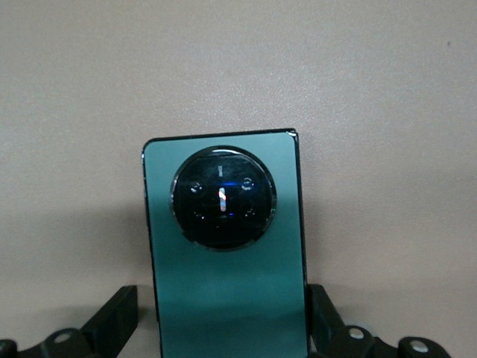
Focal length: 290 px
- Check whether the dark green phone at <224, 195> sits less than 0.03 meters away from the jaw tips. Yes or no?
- No
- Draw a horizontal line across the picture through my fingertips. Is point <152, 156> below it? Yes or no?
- No
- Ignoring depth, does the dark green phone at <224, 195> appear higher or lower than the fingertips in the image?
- Higher
